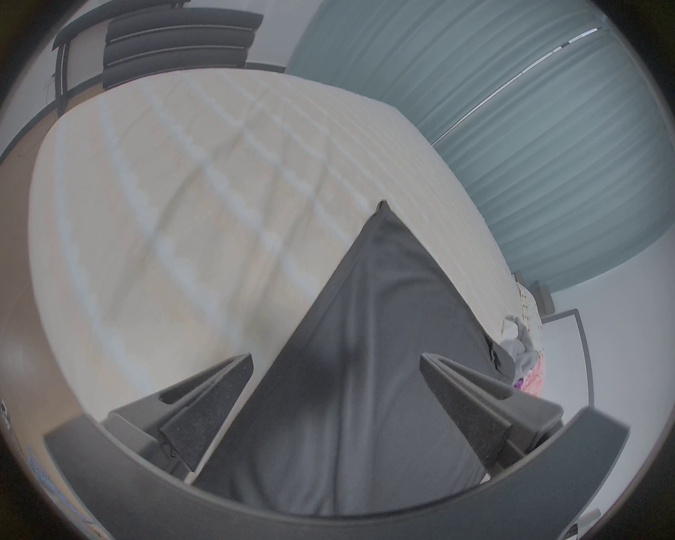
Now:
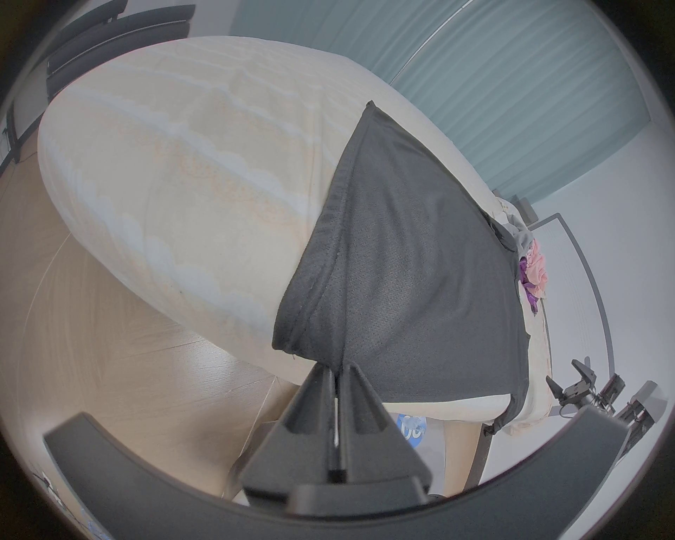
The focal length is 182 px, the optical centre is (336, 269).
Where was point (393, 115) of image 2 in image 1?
[415, 208]
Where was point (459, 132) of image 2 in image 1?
[494, 207]
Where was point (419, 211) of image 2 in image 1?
[367, 409]
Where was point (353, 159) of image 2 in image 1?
[288, 358]
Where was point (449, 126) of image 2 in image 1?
[484, 199]
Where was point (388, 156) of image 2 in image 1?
[361, 322]
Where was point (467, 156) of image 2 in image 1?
[497, 234]
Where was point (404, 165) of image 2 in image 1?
[383, 327]
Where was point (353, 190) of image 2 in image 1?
[269, 409]
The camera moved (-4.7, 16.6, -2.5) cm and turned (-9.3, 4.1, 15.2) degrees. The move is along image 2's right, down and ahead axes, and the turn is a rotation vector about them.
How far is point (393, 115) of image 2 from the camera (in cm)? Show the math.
Same point in image 1: (415, 208)
Lens distortion: too large to triangulate
Depth by eye ≈ 35.6 cm
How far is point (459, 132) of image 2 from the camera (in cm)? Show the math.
Same point in image 1: (494, 207)
Lens distortion: too large to triangulate
Depth by eye ≈ 107.5 cm
